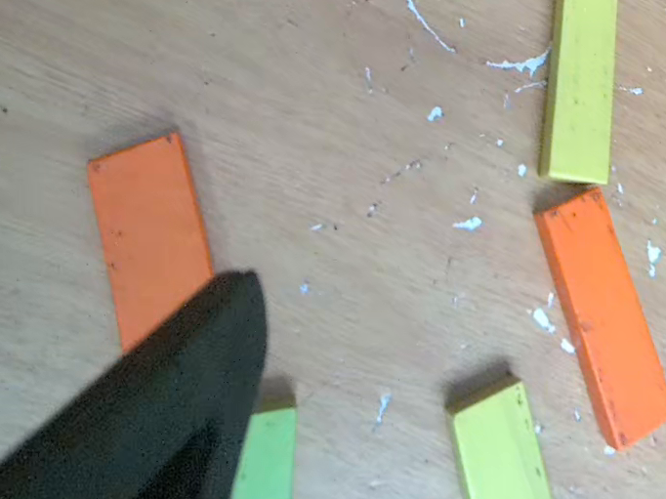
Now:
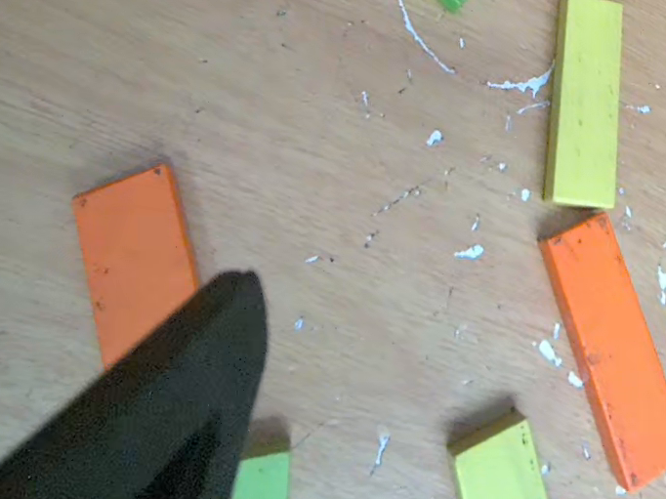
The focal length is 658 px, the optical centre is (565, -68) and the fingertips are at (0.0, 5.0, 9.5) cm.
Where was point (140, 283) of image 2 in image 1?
[152, 247]
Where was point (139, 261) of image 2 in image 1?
[150, 225]
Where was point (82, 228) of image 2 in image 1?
[95, 192]
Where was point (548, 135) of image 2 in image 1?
[545, 114]
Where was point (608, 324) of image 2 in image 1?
[600, 294]
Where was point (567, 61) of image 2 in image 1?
[564, 43]
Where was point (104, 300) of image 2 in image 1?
[117, 261]
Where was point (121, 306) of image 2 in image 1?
[134, 268]
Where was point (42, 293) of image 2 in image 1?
[56, 254]
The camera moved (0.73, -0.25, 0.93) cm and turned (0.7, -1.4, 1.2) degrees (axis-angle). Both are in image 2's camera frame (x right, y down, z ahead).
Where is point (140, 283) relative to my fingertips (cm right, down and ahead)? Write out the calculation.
In image 1: (152, 247)
Lens distortion: small
Without the rotation = (152, 247) rotated by (-0.7, 1.4, -1.2) degrees = (178, 261)
Disparity in x = 178 − 140 = 38 px
Pixels from centre = 178 − 565 = -387 px
Depth = (focal length × move right − pixels from centre × move ahead) ÷ disparity = (658 × 0.73 − (-387) × 0.93) ÷ 38 = (480.34 − (-359.91)) ÷ 38 = 840.25 ÷ 38 = 22.1 cm
Right of the camera ≈ -14.4 cm
Down from the camera ≈ 11.1 cm
From the fingertips = (right, down, depth) − fingertips = (-14.4, 11.1, 22.1) − (0.0, 5.0, 9.5) = (-14.4, 6.1, 12.6) cm
Would the fingertips close on that exact spot? no
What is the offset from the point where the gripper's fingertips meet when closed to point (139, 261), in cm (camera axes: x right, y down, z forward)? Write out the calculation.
In image 1: (150, 225)
Lens distortion: small
Without the rotation = (150, 225) rotated by (-0.7, 1.4, -1.2) degrees = (176, 239)
Disparity in x = 176 − 139 = 37 px
Pixels from centre = 176 − 565 = -389 px
Depth = (focal length × move right − pixels from centre × move ahead) ÷ disparity = (658 × 0.73 − (-389) × 0.93) ÷ 37 = (480.34 − (-361.77)) ÷ 37 = 842.11 ÷ 37 = 22.8 cm
Right of the camera ≈ -14.9 cm
Down from the camera ≈ 10.7 cm
From the fingertips = (right, down, depth) − fingertips = (-14.9, 10.7, 22.8) − (0.0, 5.0, 9.5) = (-14.9, 5.7, 13.3) cm
Would the fingertips close on that exact spot? no
